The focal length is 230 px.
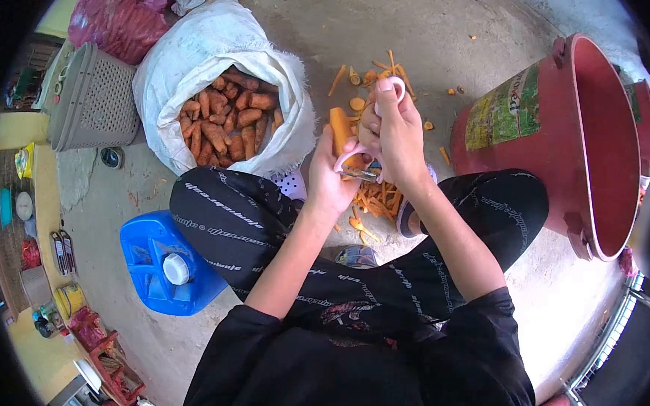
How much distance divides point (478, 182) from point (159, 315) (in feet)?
4.578

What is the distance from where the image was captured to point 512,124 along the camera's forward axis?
11.94 inches

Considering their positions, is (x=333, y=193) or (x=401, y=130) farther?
(x=333, y=193)

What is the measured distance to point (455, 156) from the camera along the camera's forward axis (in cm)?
61.1

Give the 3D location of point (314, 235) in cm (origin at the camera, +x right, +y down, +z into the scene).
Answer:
(-1.5, 4.4, 30.4)

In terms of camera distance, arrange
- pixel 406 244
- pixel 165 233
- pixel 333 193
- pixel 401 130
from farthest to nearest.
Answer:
pixel 406 244 → pixel 165 233 → pixel 333 193 → pixel 401 130

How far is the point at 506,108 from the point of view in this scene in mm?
319

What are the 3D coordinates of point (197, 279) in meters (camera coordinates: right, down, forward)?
(-0.308, 0.180, 0.462)

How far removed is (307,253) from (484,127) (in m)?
0.480

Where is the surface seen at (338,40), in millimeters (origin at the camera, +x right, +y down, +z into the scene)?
(40, -564, 641)

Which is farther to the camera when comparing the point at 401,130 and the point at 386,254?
the point at 386,254

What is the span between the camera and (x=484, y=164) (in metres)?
0.441

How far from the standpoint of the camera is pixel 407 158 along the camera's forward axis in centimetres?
22.8

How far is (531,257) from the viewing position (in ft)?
2.156

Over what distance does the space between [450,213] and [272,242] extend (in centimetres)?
26.4

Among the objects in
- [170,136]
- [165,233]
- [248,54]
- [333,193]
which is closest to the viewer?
[333,193]

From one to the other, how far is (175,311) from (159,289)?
0.223 ft

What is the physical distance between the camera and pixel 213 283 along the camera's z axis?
503 millimetres

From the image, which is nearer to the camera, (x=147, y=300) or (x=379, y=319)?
(x=379, y=319)

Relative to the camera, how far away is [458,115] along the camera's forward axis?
612mm

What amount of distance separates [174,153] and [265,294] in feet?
1.703

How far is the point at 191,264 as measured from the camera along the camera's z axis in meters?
0.450

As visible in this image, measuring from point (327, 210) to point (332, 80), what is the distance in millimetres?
551
